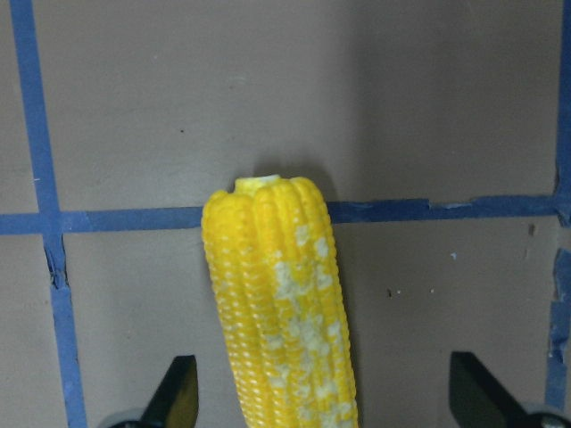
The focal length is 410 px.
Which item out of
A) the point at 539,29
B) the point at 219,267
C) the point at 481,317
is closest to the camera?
the point at 219,267

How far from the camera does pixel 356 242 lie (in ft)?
0.629

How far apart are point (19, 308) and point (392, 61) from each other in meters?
0.208

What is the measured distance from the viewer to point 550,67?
0.178 m

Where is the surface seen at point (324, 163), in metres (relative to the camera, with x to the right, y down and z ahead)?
(0.016, -0.023, 0.186)

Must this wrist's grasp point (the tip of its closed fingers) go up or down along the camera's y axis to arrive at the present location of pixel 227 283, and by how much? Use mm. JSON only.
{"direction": "up", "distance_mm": 32}

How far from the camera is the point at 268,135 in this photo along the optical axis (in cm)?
18.4

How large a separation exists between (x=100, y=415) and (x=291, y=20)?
0.210 metres

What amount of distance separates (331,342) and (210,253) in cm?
5.8

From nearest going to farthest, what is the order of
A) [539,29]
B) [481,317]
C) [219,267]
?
[219,267]
[539,29]
[481,317]

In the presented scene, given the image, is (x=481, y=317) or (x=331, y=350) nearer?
(x=331, y=350)

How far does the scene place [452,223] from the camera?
0.622 feet

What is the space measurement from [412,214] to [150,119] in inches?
4.94

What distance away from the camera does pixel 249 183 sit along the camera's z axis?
0.159 metres

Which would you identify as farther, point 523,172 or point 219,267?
point 523,172

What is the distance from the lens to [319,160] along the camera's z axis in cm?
18.6

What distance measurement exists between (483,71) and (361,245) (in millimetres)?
92

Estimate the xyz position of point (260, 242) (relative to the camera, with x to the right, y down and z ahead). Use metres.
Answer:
(-0.010, 0.009, 0.148)

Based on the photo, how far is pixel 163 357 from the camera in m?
0.202

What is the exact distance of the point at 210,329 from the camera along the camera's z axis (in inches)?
7.87

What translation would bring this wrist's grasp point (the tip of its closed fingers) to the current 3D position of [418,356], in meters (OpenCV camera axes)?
(0.051, 0.011, 0.040)

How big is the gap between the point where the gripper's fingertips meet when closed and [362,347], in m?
0.047

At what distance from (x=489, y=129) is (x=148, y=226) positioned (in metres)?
0.160

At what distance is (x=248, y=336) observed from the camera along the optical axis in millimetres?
155

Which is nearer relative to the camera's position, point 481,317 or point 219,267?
point 219,267

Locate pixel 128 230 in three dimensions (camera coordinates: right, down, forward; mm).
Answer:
(-74, 7, 192)

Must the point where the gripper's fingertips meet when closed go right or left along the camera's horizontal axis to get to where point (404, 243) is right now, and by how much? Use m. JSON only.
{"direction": "right", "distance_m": 0.042}
